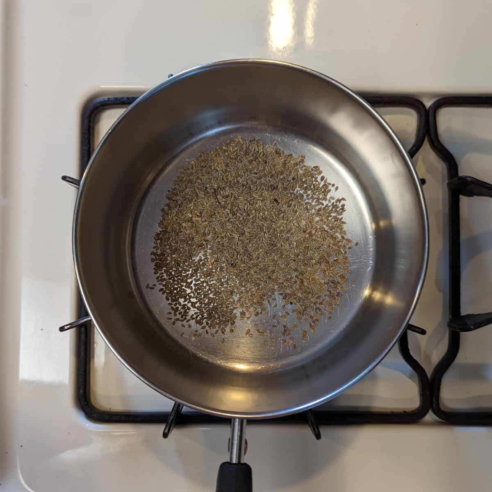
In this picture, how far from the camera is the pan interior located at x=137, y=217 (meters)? Roughly 0.379 meters from the viewpoint.
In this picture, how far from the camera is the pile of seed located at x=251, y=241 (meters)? Roughly 0.370 meters from the viewpoint.
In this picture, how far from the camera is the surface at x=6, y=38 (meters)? Roughly 0.358 meters from the viewpoint.
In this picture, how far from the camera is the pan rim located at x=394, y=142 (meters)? Roughly 0.327 meters from the viewpoint.
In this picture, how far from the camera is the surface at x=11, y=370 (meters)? Roughly 0.355 meters from the viewpoint.
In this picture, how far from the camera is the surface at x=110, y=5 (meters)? Roughly 0.361 meters from the viewpoint.
